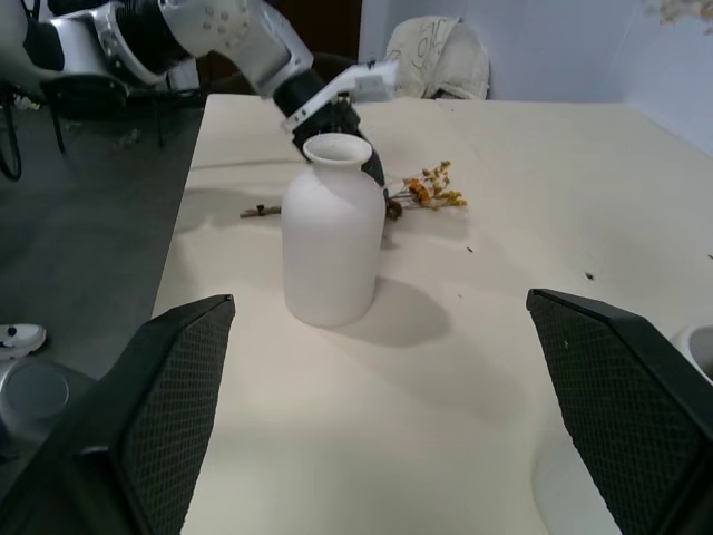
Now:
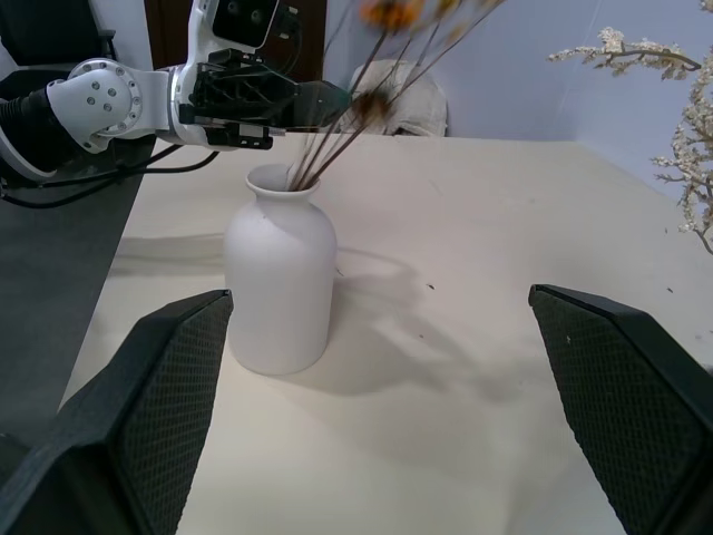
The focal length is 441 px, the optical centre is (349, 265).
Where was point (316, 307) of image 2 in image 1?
[364, 266]
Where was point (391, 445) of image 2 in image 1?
[430, 391]
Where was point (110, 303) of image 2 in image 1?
[176, 261]
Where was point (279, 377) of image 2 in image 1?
[328, 329]
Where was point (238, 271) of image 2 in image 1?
[294, 233]
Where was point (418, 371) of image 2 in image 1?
[456, 328]
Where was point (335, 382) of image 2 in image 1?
[379, 336]
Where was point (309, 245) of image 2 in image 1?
[359, 210]
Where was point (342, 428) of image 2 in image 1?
[386, 375]
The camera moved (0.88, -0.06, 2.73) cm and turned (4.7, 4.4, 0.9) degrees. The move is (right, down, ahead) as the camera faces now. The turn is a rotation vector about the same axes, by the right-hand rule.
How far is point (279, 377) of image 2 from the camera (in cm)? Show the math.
Same point in image 1: (328, 329)
Lens distortion: small
Corrected for the turn = (328, 329) rotated by (-4.7, -4.4, -0.9) degrees = (295, 368)
Disparity in x = 295 - 279 = 16 px
Pixels from centre = 295 - 349 = -54 px
Depth = (focal length · move right - pixels from centre · move ahead) / disparity = (441 · 0.88 - (-54) · 2.73) / 16 = (388.08 - (-147.42)) / 16 = 535.5 / 16 = 33.5 cm
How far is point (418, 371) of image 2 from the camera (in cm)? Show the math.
Same point in image 1: (456, 328)
Lens distortion: small
Corrected for the turn = (456, 328) rotated by (-4.7, -4.4, -0.9) degrees = (423, 363)
Disparity in y = 363 - 371 = -8 px, too small to triangulate
Depth by eye ≈ 34.4 cm
